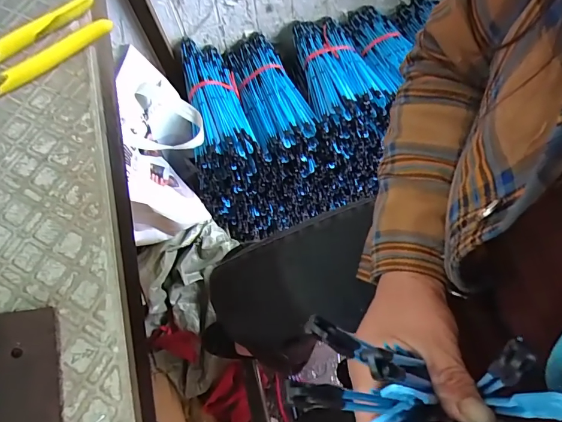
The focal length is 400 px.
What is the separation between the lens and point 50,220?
26.9 centimetres

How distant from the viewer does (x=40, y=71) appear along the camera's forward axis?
12.58 inches

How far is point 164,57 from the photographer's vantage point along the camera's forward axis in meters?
0.829

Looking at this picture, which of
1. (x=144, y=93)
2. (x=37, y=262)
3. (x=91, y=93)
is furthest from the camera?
(x=144, y=93)

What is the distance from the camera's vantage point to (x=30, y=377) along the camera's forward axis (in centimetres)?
22.1

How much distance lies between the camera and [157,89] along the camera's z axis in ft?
2.133

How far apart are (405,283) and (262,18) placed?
0.740 meters

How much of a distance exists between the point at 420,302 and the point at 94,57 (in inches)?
12.31

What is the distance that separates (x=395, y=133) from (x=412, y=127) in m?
0.021

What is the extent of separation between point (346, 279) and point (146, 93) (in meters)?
0.456

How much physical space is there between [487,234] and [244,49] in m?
0.765

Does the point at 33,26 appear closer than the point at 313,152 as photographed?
Yes

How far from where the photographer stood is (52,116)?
0.302 m

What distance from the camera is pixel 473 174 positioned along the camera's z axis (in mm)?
212

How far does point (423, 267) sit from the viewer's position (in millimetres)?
266

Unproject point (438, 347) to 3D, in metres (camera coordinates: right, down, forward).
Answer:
(0.087, 0.076, 0.220)

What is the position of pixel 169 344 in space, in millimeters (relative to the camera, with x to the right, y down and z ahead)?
(-243, 290, 864)

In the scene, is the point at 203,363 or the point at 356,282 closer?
the point at 356,282

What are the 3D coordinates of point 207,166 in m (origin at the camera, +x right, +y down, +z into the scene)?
(-0.134, -0.082, 0.726)

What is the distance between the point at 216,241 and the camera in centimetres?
86.3

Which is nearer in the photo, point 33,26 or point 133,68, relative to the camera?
point 33,26

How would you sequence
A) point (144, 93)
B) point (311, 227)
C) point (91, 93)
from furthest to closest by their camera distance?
point (144, 93), point (311, 227), point (91, 93)

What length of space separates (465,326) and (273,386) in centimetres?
74.0
